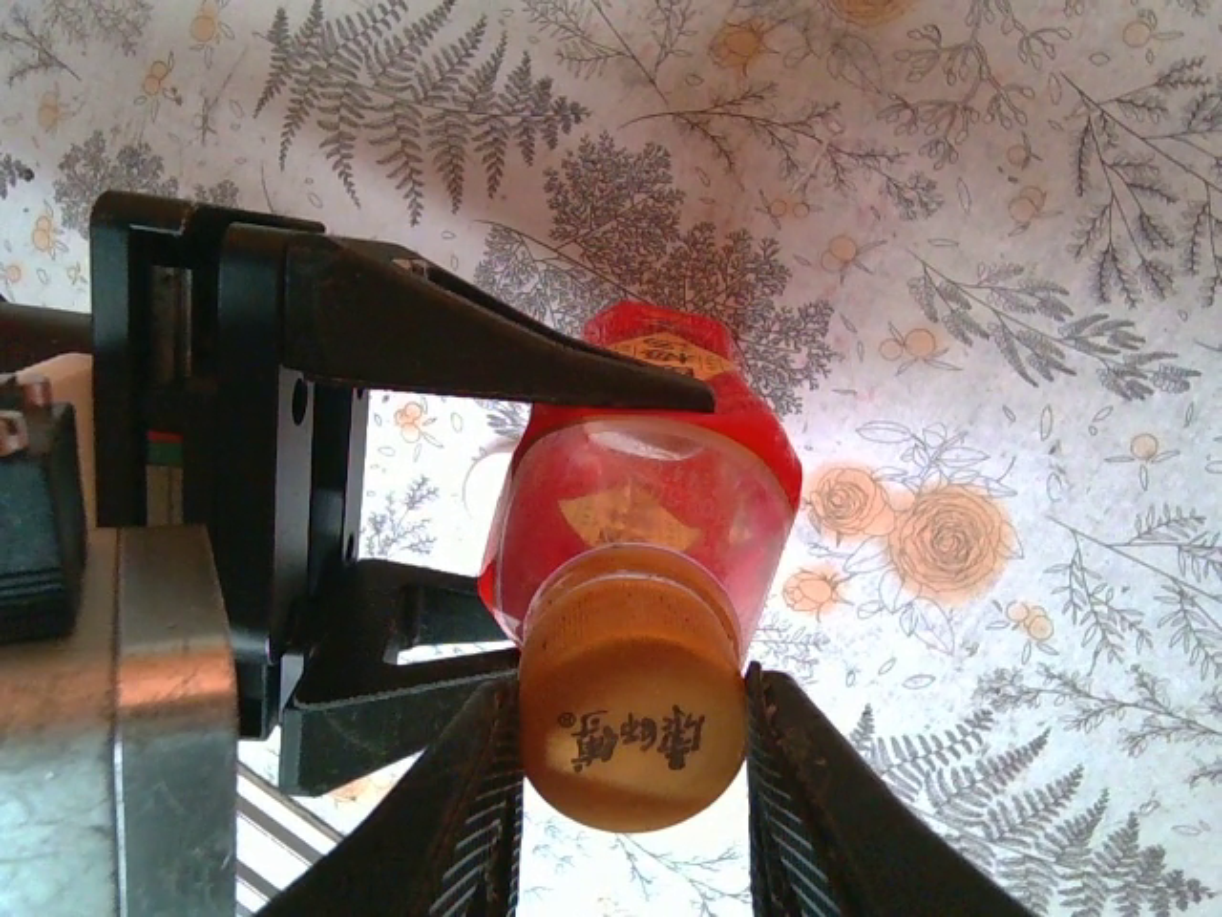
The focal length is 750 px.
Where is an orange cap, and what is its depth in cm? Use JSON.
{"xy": [634, 696], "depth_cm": 8.8}
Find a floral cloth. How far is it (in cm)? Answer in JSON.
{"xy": [944, 214], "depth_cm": 28.2}
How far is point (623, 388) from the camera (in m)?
0.134
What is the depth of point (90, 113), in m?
0.358
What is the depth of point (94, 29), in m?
0.354
